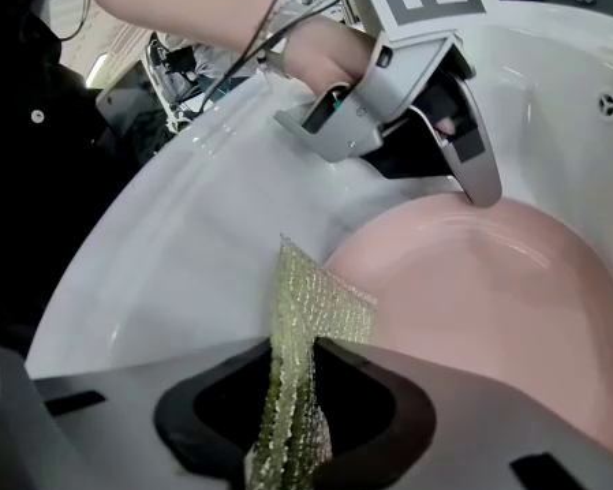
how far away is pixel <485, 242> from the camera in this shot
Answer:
approximately 14.5 cm
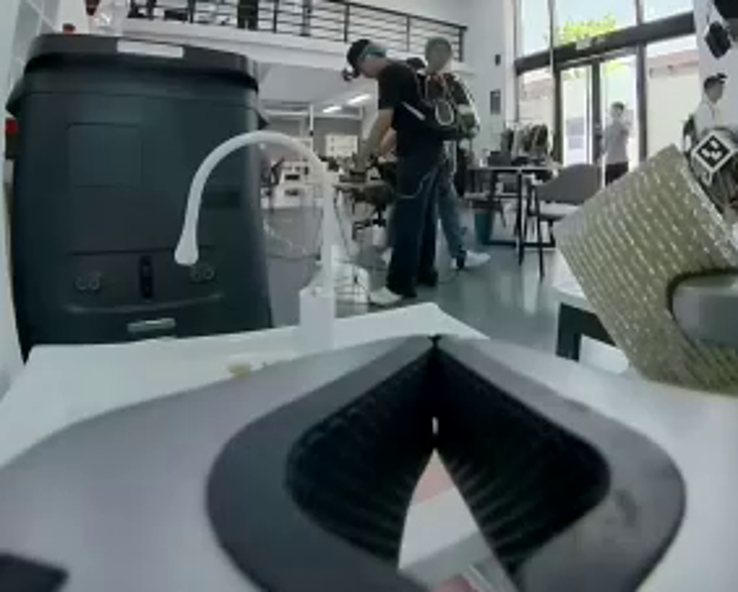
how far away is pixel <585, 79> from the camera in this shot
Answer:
approximately 467.8 cm
